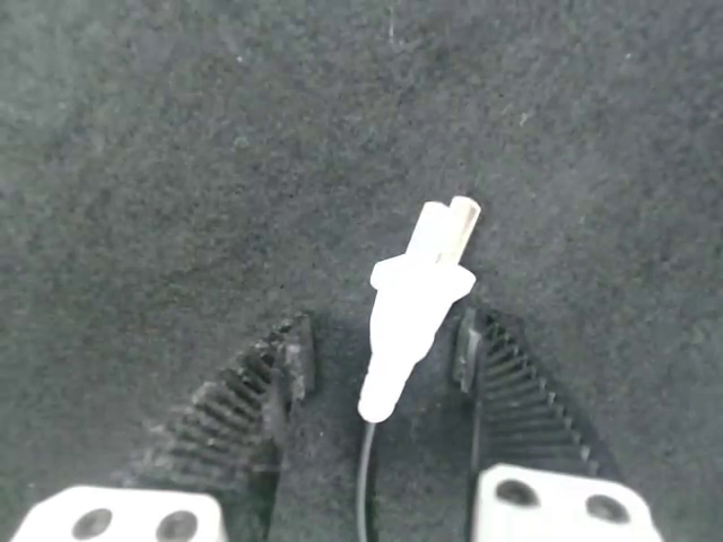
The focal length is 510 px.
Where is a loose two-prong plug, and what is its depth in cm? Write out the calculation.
Pixel: (417, 296)
Opposite edges: (371, 279), (441, 324)
Span in the image = sqrt((441 - 371)**2 + (324 - 279)**2) = 83 px
Real span ~ 1.8 cm
Distance = focal length * real span / span in the image = 510 * 1.8 / 83 = 11.1 cm
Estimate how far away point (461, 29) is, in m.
0.103
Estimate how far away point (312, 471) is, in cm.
13.2
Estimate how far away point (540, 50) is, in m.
0.104
